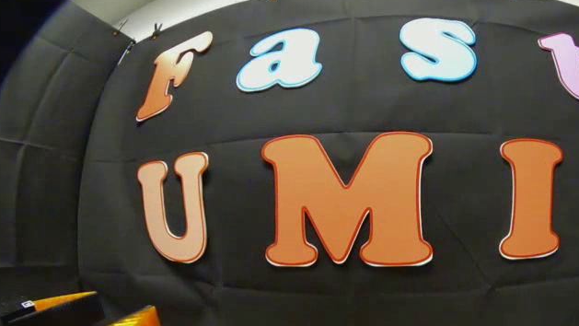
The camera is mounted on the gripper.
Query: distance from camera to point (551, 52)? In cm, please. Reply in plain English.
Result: From the viewpoint of this photo, point (551, 52) is 46.4 cm away.
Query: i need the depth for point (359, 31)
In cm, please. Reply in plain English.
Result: Looking through the camera, point (359, 31) is about 62.3 cm away.
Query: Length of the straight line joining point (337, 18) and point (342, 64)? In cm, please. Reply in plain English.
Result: As the crow flies, point (337, 18) to point (342, 64) is 17.3 cm.
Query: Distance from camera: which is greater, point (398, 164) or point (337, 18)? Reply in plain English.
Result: Between point (337, 18) and point (398, 164), the one that lies farther from the camera is point (337, 18).
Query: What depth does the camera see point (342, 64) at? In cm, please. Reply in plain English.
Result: The depth of point (342, 64) is 61.1 cm.
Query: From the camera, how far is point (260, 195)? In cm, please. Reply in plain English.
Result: From the viewpoint of this photo, point (260, 195) is 62.1 cm away.
